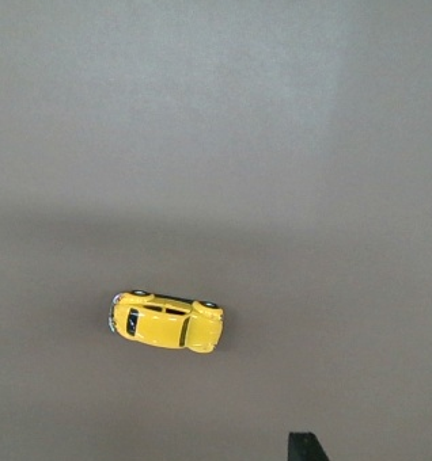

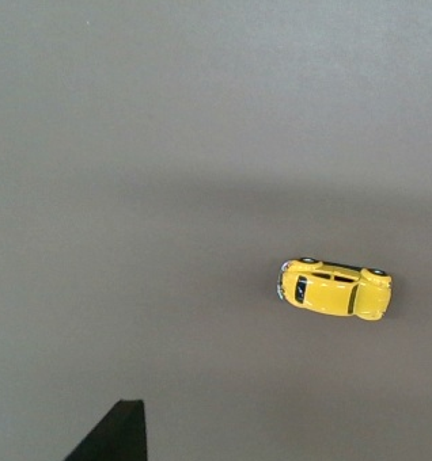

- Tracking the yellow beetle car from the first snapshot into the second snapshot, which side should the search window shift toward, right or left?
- right
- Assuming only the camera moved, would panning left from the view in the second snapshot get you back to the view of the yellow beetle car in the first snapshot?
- no
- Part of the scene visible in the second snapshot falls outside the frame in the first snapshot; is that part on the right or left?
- left
